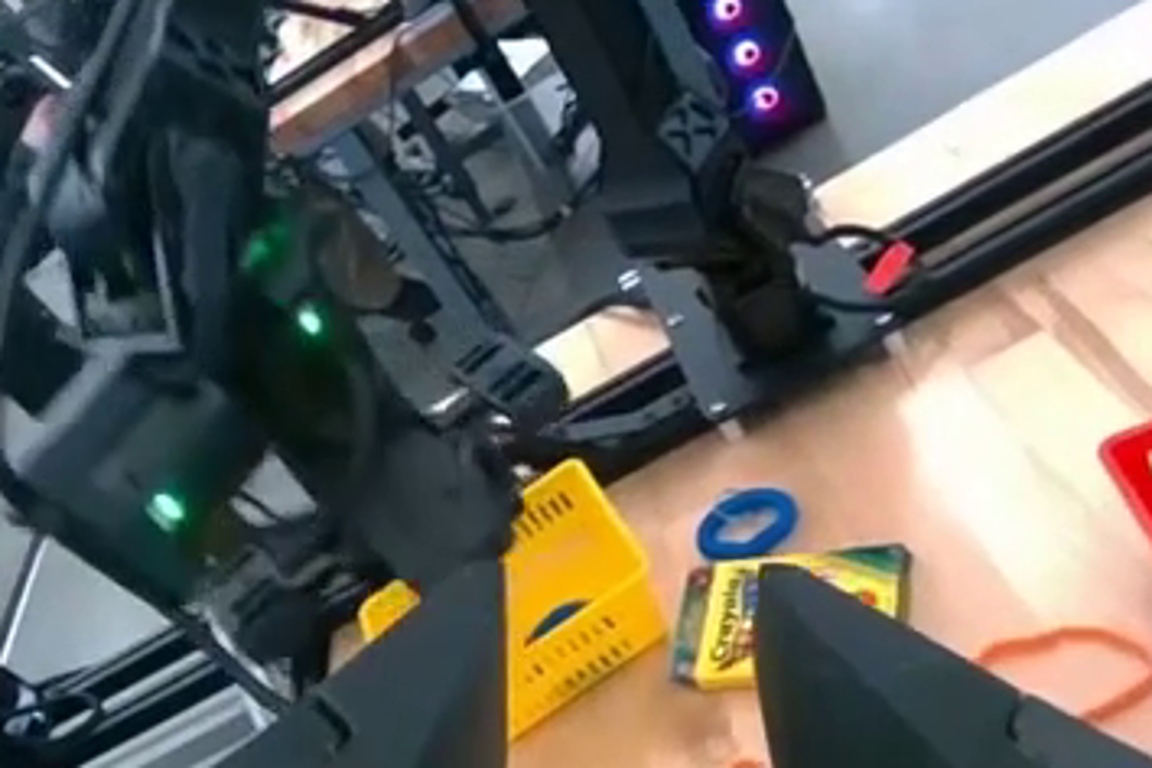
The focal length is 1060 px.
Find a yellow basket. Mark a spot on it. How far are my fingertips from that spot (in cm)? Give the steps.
Where the fingertips would meet: pixel (648, 609), depth ≈ 10.9 cm
Yellow basket: pixel (574, 561), depth ≈ 61.6 cm
Ahead = object depth - fingertip depth = 61.6 - 10.9 = 50.7 cm
Right of the fingertips ≈ 0.6 cm
Down from the fingertips ≈ 5.8 cm
Straight-line distance = √(ahead² + right² + down²) = √(50.7² + 0.6² + 5.8²) = 51.0 cm
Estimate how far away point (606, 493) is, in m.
0.658
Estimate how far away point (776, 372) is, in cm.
62.4
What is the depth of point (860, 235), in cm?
65.1
